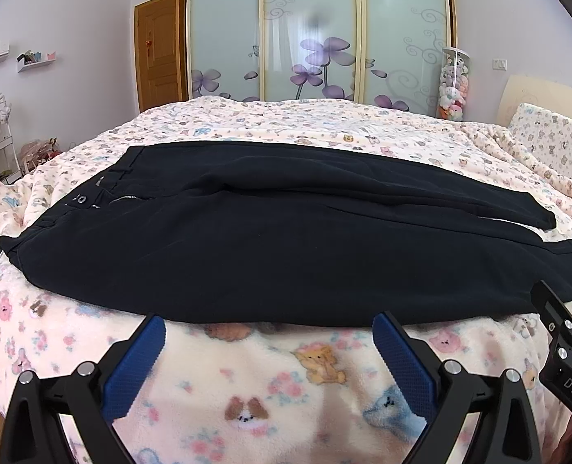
(1) Point to the pink fleece blanket, then give the depth in inches.
Solution: (254, 408), 4 inches
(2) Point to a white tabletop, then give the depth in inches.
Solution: There isn't a white tabletop in this view.
